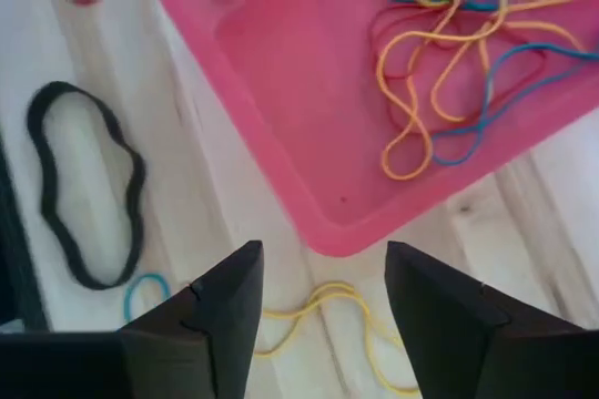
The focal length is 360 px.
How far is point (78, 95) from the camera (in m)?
0.255
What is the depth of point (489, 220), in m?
0.214
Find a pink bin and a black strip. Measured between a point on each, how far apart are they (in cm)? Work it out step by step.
Pink bin: at (282, 51), depth ≈ 23.7 cm
Black strip: at (56, 89), depth ≈ 25.0 cm
Gap in the image plane ≈ 16.0 cm
Depth gap = 25.0 - 23.7 = 1.3 cm
Distance = √(gap in the image plane² + depth gap²) = √(16.0² + 1.3²) = 16.1 cm
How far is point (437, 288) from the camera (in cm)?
7.6
